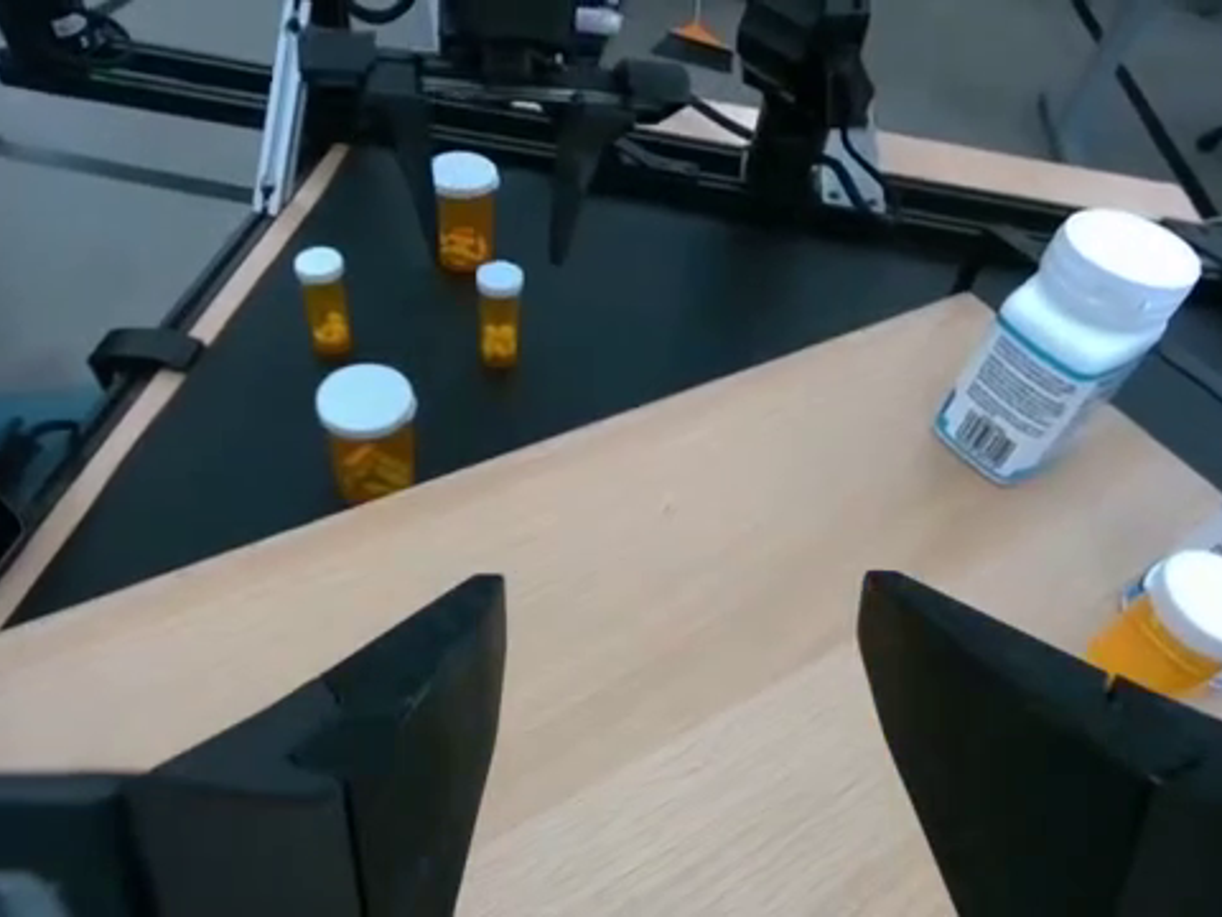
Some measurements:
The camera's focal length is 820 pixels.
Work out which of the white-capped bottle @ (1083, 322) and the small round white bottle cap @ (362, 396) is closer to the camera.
the white-capped bottle
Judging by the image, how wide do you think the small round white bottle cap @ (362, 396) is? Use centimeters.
roughly 4.6 cm
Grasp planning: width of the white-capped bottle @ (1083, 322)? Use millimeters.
roughly 42 mm
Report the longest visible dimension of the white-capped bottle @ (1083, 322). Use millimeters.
roughly 90 mm
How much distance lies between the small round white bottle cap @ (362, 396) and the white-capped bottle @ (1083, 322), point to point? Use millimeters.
roughly 299 mm
